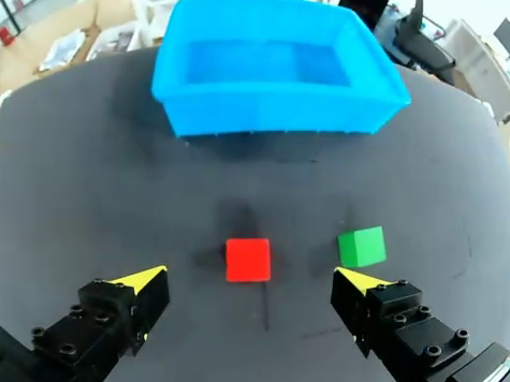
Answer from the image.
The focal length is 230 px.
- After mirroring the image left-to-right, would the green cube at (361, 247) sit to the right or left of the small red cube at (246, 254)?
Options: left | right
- left
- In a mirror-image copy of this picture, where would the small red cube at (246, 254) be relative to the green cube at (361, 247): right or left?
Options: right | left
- right
